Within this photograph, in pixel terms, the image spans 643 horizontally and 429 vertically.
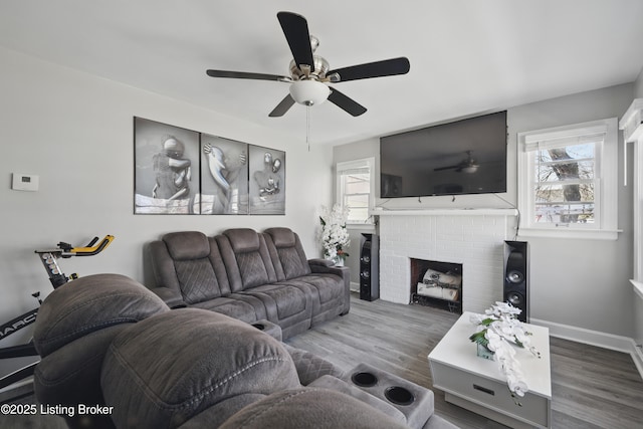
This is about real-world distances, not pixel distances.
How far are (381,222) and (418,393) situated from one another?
346cm

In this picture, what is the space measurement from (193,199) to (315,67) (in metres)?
2.09

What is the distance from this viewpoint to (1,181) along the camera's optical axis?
2064 millimetres

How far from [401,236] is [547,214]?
5.69 ft

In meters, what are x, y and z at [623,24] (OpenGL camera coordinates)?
(2.07, 1.30, -1.85)

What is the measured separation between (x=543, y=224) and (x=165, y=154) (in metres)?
4.30

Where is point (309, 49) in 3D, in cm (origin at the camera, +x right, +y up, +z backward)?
(-7, 100, -165)

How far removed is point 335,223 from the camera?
4465 mm

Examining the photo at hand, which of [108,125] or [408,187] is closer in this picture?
[108,125]

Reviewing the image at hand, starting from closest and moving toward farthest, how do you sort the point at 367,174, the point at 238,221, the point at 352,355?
the point at 352,355 < the point at 238,221 < the point at 367,174

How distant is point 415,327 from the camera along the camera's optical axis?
10.5 feet

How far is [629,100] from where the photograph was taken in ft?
8.70

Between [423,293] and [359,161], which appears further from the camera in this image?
[359,161]

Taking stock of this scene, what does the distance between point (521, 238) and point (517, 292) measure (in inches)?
27.6

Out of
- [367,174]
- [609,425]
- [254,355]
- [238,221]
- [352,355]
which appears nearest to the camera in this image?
[254,355]

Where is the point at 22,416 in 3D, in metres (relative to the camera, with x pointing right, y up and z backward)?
(-1.93, -1.31, -1.75)

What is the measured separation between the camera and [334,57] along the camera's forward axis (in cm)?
225

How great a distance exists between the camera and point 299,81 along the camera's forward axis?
193 centimetres

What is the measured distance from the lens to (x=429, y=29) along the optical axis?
6.29 ft

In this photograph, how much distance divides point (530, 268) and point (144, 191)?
14.2 ft

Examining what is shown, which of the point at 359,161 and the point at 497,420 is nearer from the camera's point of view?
the point at 497,420

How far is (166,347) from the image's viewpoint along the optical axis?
0.52m

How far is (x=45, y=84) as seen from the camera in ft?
7.42
